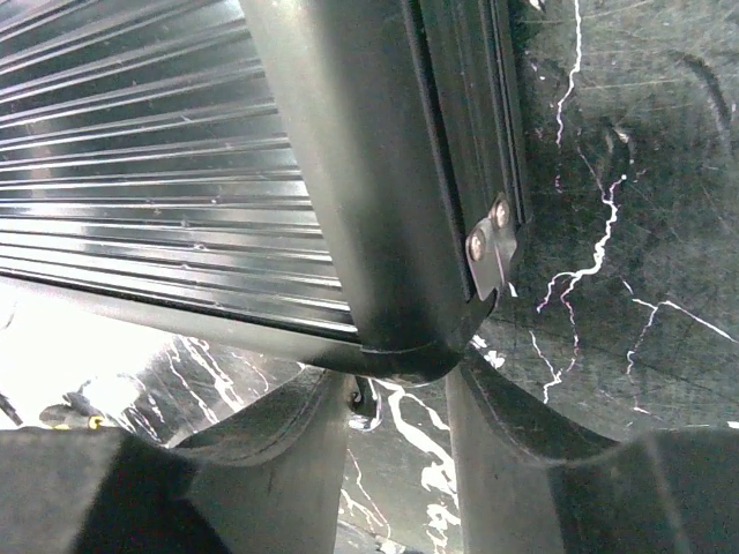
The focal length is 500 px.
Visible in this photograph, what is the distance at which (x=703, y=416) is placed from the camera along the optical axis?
0.133 m

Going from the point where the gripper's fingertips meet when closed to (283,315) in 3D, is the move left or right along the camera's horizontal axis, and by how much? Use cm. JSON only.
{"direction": "left", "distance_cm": 1.9}

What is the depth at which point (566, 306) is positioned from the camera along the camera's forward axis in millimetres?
138

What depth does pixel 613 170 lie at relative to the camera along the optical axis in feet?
0.364

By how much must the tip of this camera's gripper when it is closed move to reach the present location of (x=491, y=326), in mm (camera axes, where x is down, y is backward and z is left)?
(-3, -9, -36)

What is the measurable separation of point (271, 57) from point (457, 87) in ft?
0.097

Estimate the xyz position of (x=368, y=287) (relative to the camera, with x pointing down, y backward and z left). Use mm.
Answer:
(2, -81, 0)

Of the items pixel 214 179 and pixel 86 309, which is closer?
pixel 214 179

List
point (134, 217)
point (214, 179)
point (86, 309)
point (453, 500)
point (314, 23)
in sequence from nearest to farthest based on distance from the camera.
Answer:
point (314, 23) < point (214, 179) < point (134, 217) < point (86, 309) < point (453, 500)

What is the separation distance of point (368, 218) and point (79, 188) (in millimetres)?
76

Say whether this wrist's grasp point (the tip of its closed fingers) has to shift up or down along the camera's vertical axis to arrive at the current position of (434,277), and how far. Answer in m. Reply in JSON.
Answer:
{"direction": "up", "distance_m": 0.019}

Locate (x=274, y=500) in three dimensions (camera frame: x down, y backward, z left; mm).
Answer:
(28, -64, 12)

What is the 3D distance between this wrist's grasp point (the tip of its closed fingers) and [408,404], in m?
0.069

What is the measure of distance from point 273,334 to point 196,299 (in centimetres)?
2.1

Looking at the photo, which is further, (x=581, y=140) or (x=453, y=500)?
(x=453, y=500)

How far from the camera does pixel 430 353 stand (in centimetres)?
8.7

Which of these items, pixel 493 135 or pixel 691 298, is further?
pixel 691 298

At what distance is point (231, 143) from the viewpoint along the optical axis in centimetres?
7.9

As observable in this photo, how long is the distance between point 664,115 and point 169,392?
347 mm

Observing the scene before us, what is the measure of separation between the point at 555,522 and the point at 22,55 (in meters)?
0.121

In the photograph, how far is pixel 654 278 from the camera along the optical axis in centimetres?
11.9

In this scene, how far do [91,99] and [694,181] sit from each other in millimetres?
121

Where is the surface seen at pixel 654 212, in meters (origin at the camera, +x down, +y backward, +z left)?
(-0.015, -0.111, -0.066)

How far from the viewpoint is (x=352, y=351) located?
9.2cm

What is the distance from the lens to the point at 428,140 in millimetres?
73

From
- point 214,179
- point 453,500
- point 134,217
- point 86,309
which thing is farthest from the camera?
point 453,500

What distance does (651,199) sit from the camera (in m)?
0.110
